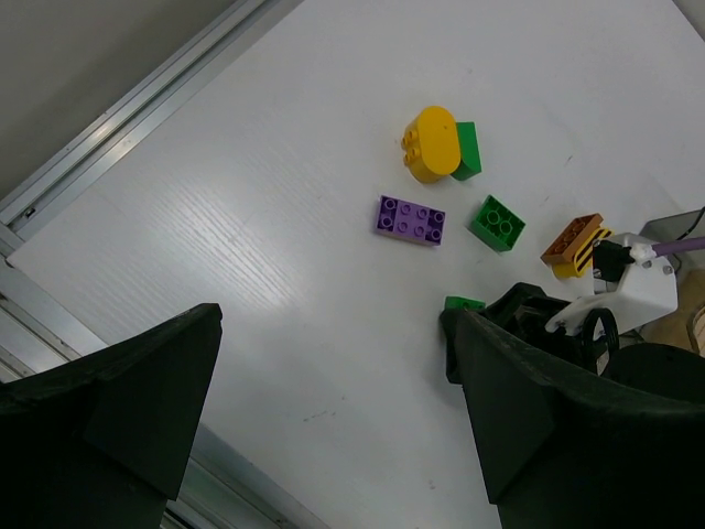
In image coordinates where y increases downward, which object has the bigger y value: the yellow rounded brick at pixel [430, 142] or the glossy green brick at pixel [496, 225]?
the glossy green brick
To open up the sideways distance to the yellow rounded brick at pixel [430, 142], should the arm shift right or left as seen by the wrist camera?
left
